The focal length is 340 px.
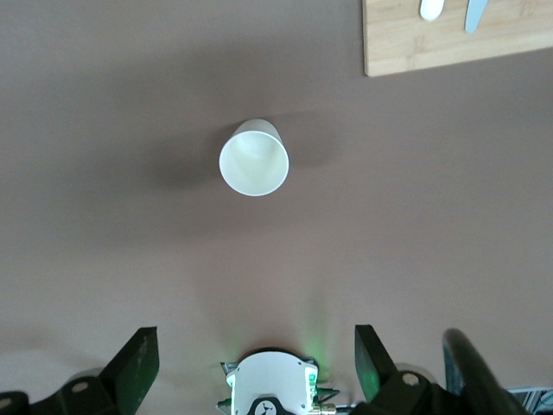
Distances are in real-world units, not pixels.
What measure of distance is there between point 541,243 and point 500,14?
1.196 ft

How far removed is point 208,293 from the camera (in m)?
0.58

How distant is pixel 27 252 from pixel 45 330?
0.626 ft

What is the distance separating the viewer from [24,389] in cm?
71.9

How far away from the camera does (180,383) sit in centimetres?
71.6

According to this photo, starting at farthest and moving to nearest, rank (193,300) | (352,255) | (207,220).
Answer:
1. (193,300)
2. (352,255)
3. (207,220)

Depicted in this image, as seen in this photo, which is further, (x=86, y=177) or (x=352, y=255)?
(x=352, y=255)

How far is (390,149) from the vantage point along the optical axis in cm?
44.3

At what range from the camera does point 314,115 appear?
0.42 meters

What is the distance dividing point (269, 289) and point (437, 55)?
0.42 m

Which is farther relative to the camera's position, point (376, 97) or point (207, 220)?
point (207, 220)

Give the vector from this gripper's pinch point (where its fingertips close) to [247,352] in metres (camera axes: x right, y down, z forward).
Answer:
(-0.051, 0.225, 0.499)

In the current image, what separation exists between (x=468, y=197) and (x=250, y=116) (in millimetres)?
334

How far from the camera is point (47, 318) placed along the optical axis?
0.60m

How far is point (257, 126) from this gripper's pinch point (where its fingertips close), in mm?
258

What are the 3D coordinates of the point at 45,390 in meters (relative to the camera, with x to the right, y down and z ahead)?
(-0.508, 0.395, 0.722)

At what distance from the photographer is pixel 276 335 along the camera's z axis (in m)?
0.64

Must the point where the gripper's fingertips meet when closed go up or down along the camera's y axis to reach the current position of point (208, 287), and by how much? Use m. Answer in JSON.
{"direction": "down", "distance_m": 0.074}

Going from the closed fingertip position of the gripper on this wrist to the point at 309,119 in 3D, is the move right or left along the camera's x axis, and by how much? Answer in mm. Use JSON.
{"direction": "right", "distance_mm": 50}

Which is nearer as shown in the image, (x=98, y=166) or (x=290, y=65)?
(x=290, y=65)

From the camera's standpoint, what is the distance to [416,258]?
542 mm

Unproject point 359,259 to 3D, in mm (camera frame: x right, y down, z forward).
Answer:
(132, 82, 541)

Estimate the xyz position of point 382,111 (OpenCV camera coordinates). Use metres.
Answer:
(0.130, -0.121, 0.417)

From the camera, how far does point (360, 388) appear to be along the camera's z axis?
28.97 inches

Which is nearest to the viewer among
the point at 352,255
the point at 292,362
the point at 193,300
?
the point at 352,255

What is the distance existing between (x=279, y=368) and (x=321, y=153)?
0.42m
